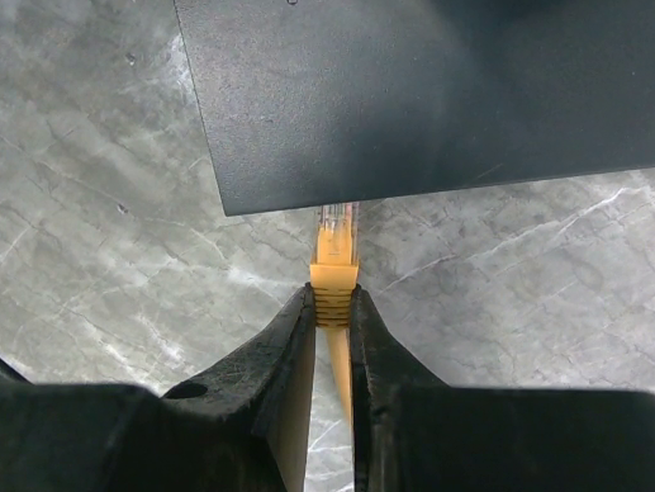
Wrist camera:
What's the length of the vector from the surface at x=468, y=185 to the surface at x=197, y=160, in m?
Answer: Somewhere around 0.078 m.
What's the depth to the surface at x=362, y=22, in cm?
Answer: Maybe 9.8 cm.
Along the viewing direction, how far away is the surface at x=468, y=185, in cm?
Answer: Depth: 11.0 cm.
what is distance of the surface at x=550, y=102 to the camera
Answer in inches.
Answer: 3.9 in from the camera.
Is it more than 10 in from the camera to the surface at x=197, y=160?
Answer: nope
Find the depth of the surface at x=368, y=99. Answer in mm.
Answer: That's 103 mm.
